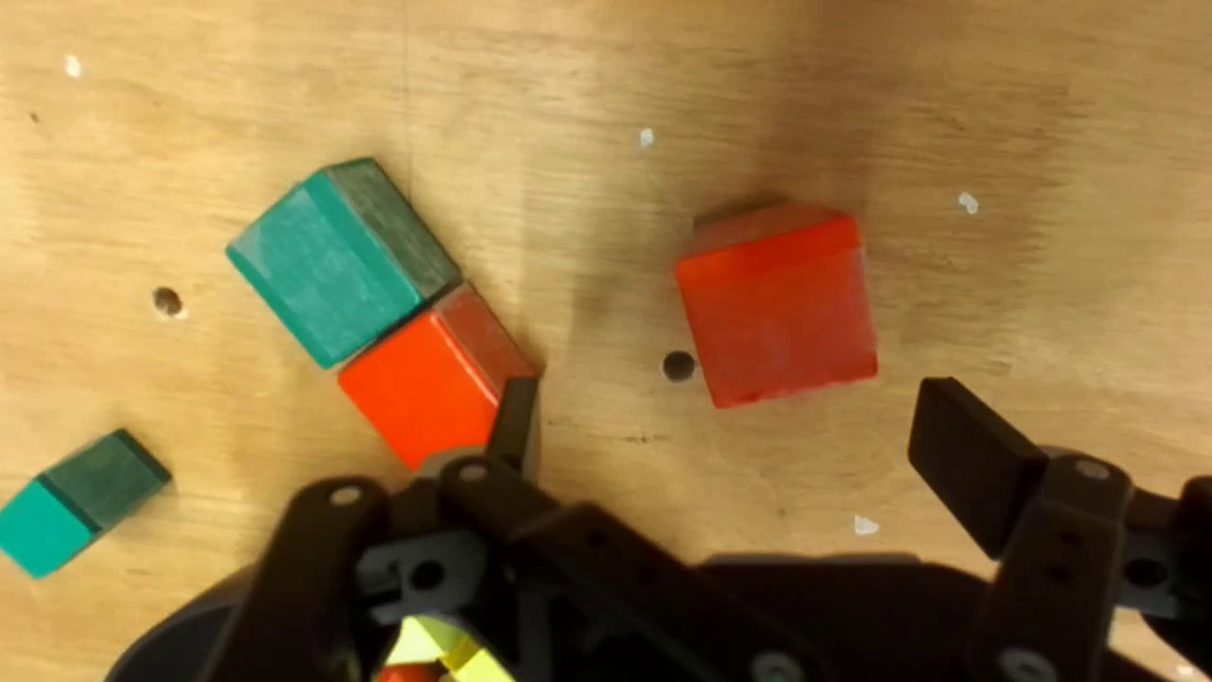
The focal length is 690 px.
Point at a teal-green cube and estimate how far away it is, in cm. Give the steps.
Position in the image: (338, 257)
Edges: (274, 313), (411, 207)
Span in the image = √((411 − 274)² + (313 − 207)²) = 173 px
True span ≈ 4.5 cm
Distance = focal length × true span / span in the image = 690 × 4.5 / 173 = 17.9 cm
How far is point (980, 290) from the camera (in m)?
0.183
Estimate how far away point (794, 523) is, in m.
0.215
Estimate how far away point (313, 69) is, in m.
0.185
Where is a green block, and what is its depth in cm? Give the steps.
Position in the image: (86, 493)
Edges: (52, 467), (102, 534)
Span in the image = √((102 − 52)² + (534 − 467)²) = 84 px
True span ≈ 2.5 cm
Distance = focal length × true span / span in the image = 690 × 2.5 / 84 = 20.5 cm
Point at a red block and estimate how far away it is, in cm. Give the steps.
Position in the image: (772, 261)
Edges: (688, 320), (863, 283)
Span in the image = √((863 − 688)² + (320 − 283)²) = 179 px
True span ≈ 3.9 cm
Distance = focal length × true span / span in the image = 690 × 3.9 / 179 = 15.0 cm
